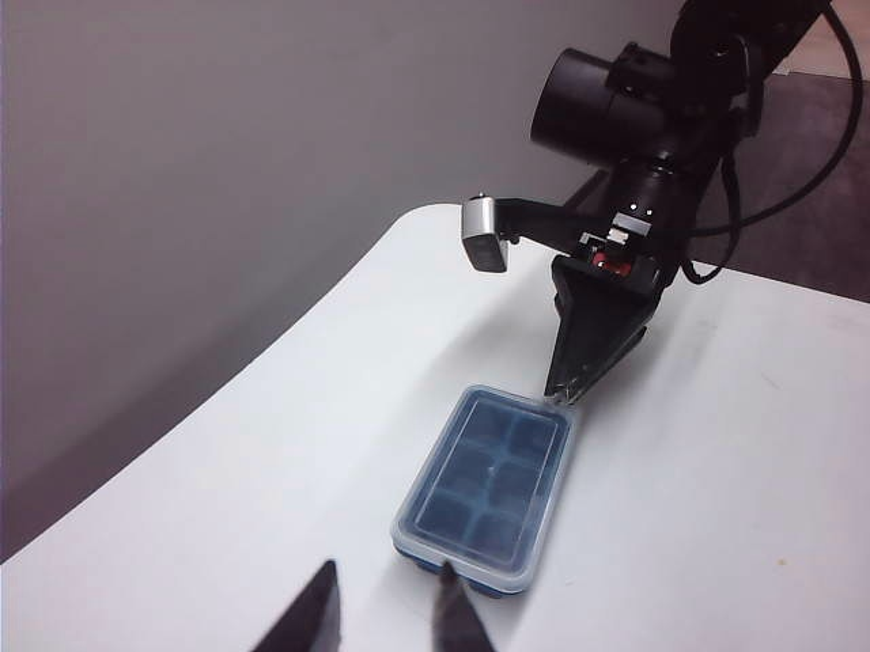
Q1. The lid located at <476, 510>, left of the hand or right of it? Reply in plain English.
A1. Aligning the TCP with the lid located at <476, 510> requires a shift to the right.

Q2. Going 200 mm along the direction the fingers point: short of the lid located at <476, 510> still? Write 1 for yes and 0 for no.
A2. 0

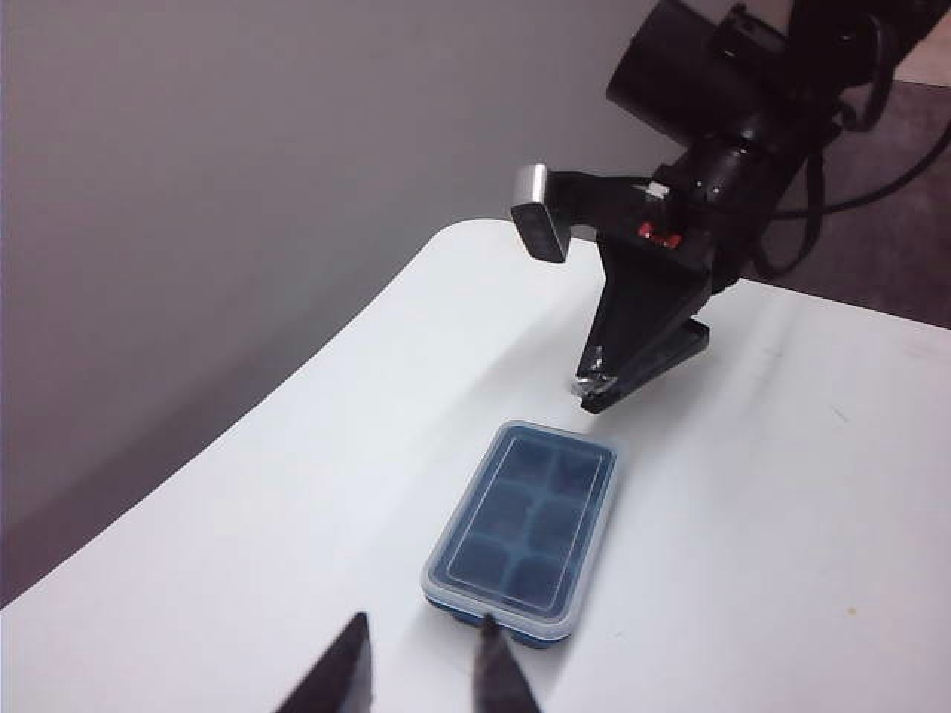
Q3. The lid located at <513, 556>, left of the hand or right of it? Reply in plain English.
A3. Aligning the TCP with the lid located at <513, 556> requires a shift to the right.

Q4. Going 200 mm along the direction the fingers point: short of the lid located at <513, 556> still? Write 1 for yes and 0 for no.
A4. 0

